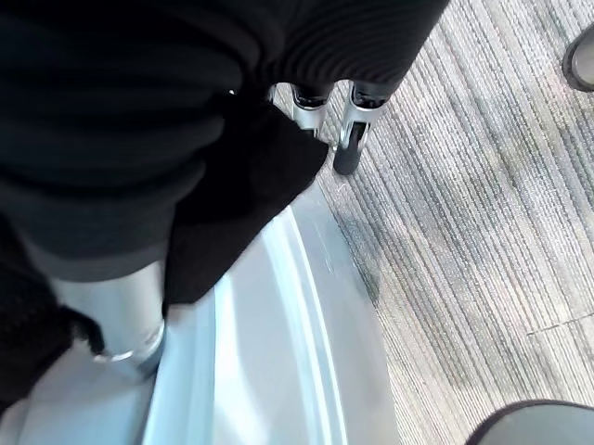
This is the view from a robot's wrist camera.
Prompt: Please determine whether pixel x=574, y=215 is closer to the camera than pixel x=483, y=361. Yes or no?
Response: Yes.

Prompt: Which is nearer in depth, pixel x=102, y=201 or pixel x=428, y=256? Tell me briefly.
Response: Looks like pixel x=102, y=201.

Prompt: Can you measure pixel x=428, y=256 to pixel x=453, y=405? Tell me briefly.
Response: Best guess: 21.5 centimeters.

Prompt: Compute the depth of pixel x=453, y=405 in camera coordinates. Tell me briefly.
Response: Approximately 39.6 centimeters.

